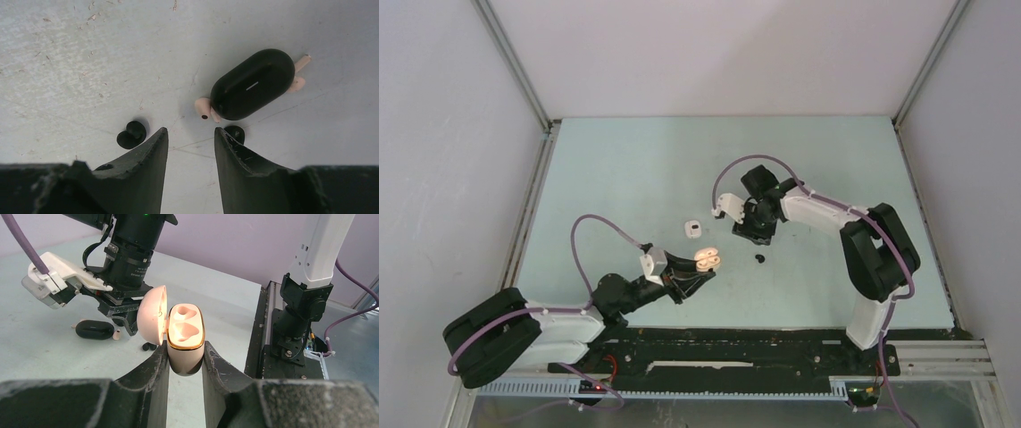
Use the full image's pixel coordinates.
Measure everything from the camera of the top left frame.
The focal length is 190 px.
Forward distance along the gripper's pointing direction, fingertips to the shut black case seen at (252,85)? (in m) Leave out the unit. 0.018
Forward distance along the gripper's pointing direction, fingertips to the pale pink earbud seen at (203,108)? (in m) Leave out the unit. 0.016
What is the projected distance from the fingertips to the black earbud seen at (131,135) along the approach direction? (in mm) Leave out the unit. 7
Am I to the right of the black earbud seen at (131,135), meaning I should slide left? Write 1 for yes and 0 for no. 1
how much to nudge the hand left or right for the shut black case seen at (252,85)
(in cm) 4.5 right
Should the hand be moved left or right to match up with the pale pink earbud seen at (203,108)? right
